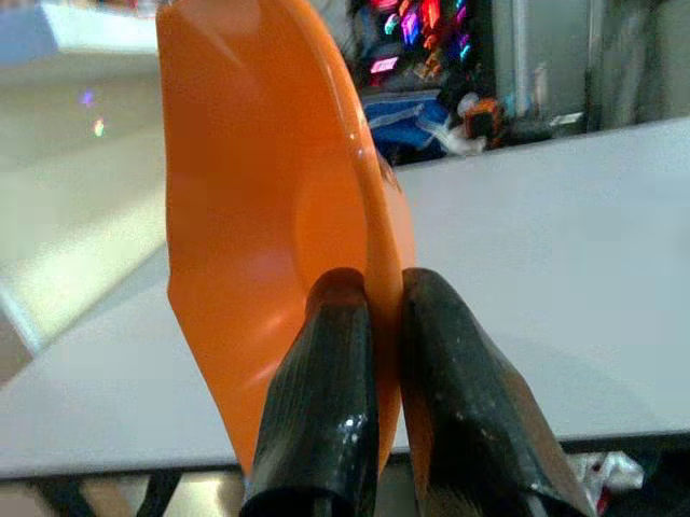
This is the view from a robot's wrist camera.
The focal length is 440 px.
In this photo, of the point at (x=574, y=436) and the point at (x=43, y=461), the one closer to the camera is the point at (x=574, y=436).
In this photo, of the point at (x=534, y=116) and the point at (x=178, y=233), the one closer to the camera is the point at (x=178, y=233).
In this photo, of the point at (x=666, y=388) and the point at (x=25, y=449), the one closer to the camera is the point at (x=666, y=388).
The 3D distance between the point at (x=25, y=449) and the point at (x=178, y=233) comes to 26 cm.
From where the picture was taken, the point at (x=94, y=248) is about 59 cm away.
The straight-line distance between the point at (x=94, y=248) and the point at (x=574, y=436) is 59 cm.
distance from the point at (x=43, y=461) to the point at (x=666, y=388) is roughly 41 cm
